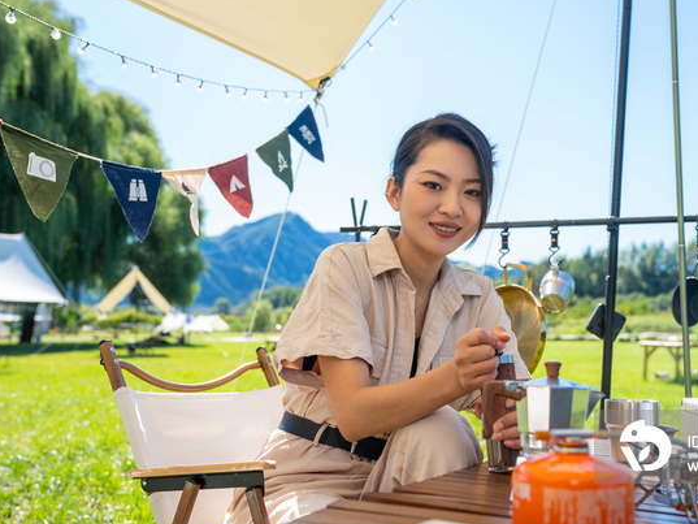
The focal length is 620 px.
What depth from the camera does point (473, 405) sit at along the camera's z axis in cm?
128

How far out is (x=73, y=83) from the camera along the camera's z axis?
11.2 m

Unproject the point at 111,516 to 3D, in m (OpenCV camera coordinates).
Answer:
(-1.00, 1.07, 2.70)

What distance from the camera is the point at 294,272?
33385mm

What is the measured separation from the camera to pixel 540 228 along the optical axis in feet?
7.54

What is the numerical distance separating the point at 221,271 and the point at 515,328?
38.0 metres

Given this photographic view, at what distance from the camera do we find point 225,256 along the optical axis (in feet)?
133

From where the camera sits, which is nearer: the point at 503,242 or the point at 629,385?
the point at 503,242

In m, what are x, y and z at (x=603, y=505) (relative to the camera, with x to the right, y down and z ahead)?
(0.19, 0.18, 0.45)

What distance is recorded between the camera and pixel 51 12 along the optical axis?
11881 mm

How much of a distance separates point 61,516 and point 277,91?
2173 mm

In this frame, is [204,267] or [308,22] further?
[204,267]

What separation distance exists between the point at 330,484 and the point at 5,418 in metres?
5.42

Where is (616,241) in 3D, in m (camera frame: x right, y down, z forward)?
(0.94, -0.07, 2.13)

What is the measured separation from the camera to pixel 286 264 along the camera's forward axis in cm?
3779

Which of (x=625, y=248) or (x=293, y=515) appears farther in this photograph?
(x=625, y=248)

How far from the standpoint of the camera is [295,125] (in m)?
3.23

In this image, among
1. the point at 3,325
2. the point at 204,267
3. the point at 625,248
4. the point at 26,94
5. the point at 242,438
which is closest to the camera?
the point at 242,438

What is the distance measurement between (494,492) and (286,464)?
1.85 feet

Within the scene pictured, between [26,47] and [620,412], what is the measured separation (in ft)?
38.6

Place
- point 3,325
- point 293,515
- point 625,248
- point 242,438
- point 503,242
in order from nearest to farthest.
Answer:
point 293,515 < point 242,438 < point 503,242 < point 625,248 < point 3,325

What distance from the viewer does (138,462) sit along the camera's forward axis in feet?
5.20

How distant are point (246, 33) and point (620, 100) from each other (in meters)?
1.49
